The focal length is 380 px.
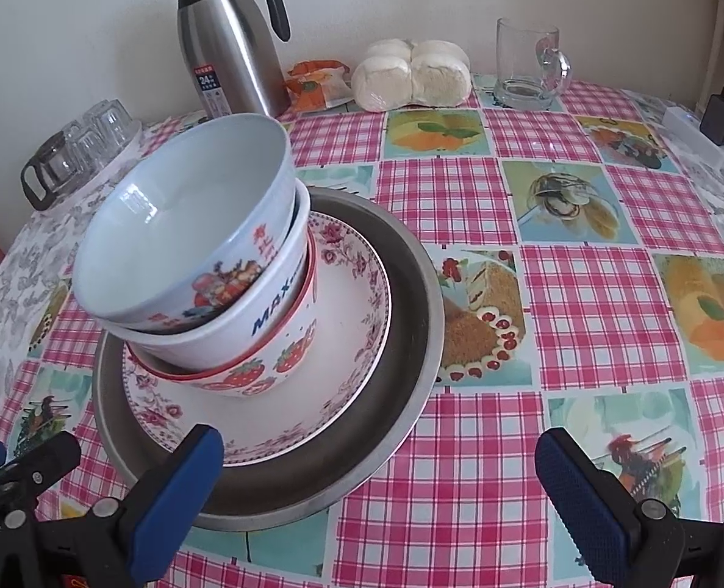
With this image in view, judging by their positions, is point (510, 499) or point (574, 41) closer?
point (510, 499)

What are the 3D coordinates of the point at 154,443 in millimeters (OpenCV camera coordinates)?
(-118, 82, 176)

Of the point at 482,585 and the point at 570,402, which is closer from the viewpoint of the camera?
the point at 482,585

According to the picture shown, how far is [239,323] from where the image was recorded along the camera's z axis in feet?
0.438

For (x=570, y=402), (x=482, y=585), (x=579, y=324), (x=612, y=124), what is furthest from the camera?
(x=612, y=124)

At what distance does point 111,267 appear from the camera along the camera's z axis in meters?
0.149

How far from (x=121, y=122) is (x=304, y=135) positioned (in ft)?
1.373

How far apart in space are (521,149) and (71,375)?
521 mm

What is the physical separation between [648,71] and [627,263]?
0.491 metres

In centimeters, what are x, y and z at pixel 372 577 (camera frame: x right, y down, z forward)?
(0.4, 15.6, 16.4)

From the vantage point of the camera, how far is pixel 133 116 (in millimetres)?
626

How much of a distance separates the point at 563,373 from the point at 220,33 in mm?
527

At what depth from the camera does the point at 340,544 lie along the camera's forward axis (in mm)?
179

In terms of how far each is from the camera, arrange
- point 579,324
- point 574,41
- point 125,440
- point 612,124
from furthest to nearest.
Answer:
point 574,41 → point 612,124 → point 579,324 → point 125,440

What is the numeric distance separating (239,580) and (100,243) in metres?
0.205

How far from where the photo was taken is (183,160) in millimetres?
172

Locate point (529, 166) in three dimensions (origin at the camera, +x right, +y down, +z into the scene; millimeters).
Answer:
(168, -132, 339)

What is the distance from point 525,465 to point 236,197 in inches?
8.37

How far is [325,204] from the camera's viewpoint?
0.259 m

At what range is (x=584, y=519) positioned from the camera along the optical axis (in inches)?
2.57

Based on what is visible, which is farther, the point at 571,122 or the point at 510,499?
the point at 571,122

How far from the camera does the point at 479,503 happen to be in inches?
7.10

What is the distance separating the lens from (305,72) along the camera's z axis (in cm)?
49.4
